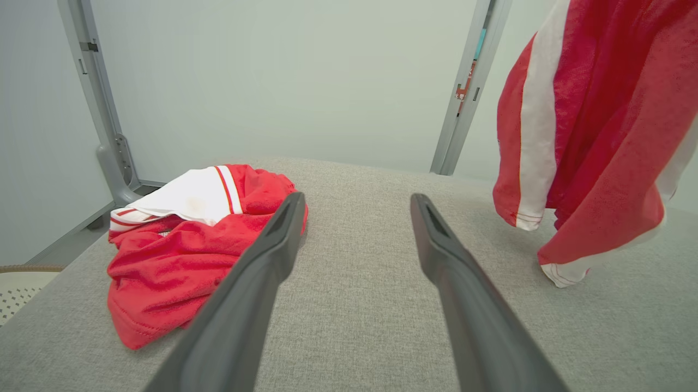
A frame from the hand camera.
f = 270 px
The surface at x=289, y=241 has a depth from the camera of 83 mm.
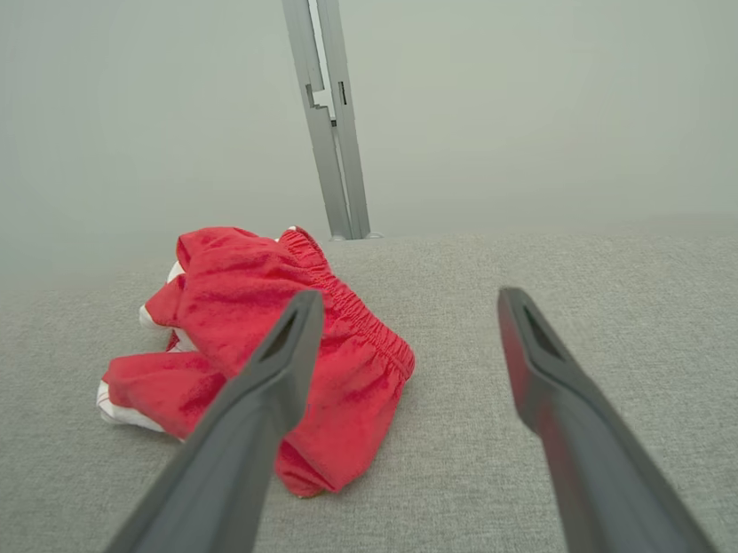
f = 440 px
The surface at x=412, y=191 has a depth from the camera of 758 mm.
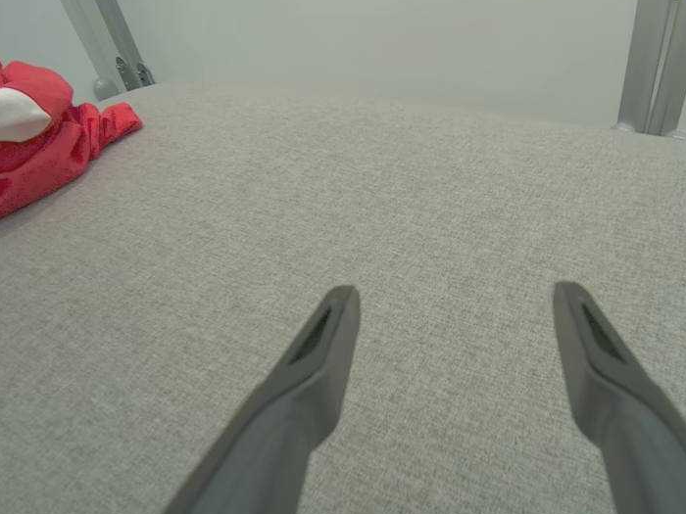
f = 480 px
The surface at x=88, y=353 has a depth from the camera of 240 mm.
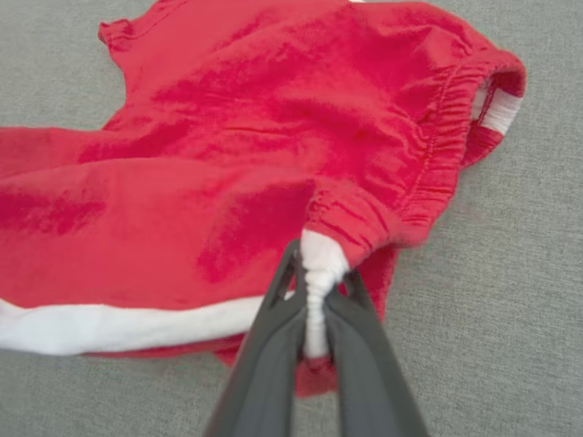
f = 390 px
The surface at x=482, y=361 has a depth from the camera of 170 mm.
